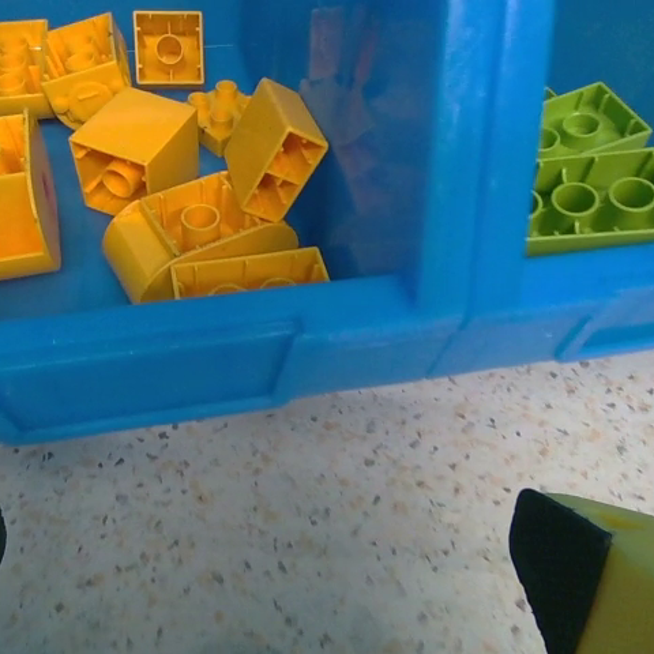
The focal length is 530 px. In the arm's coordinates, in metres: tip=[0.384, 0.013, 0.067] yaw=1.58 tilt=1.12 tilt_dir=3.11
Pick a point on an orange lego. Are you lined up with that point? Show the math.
Orange lego: at (135, 150)
Going straight down, the gripper lands at: (242, 586)
Error right in the picture ≈ -0.042 m
Error up in the picture ≈ 0.129 m
Picture right, in the arm's axes = (cos(yaw), sin(yaw)) = (cos(1.58), sin(1.58)) = (-0.009, 1.000)
Picture up, in the arm's axes = (-sin(yaw), cos(yaw)) = (-1.000, -0.009)
Move = error right · picture right + error up · picture up = -0.042 · (-0.009, 1.000) + 0.129 · (-1.000, -0.009) = (-0.129, -0.043) m
Target = tip + move = (0.384, 0.013) + (-0.129, -0.043) = (0.255, -0.030) m
Length of the move = √((-0.129)² + (-0.043)²) = 0.136 m
Lined up (within 0.02 m)? 0.136 ≥ 0.02, so no
